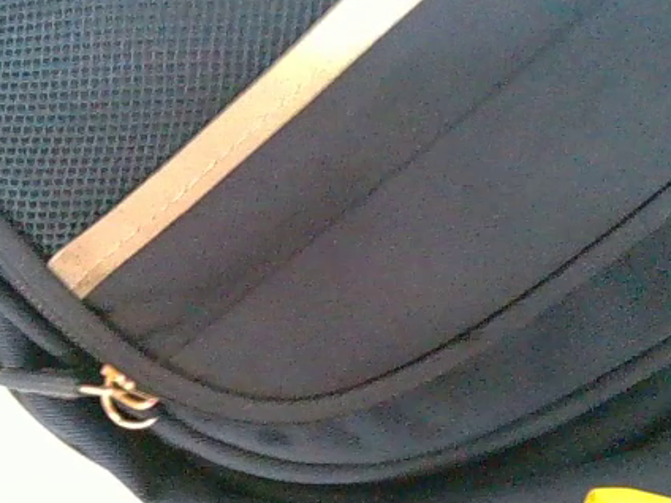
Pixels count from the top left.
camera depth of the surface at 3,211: 11.7 cm
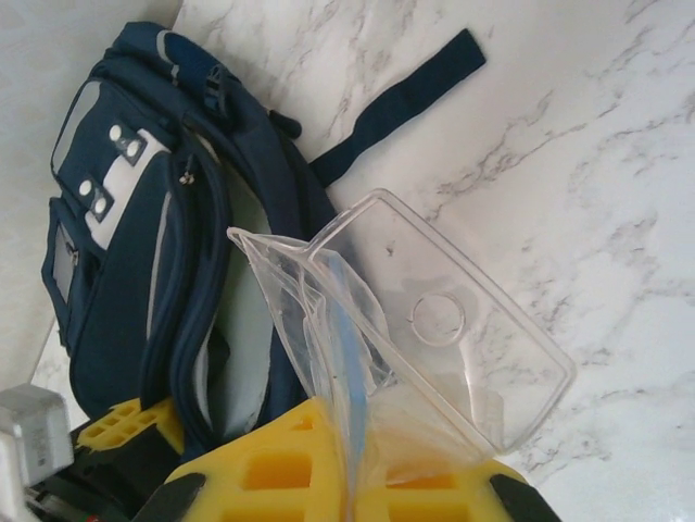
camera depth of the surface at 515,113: 23.1 cm
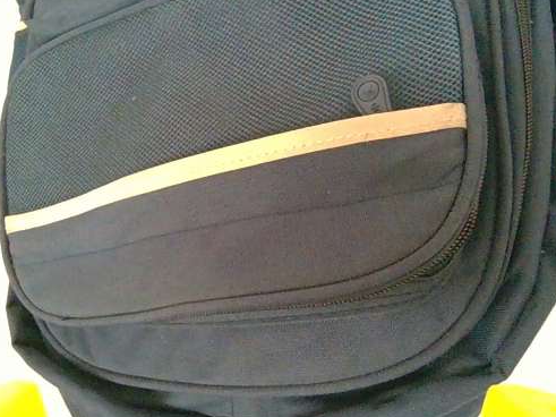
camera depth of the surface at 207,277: 18.0 cm
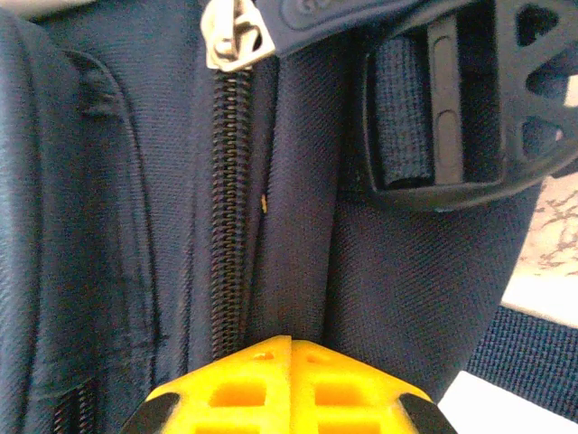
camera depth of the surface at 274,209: 8.7 cm
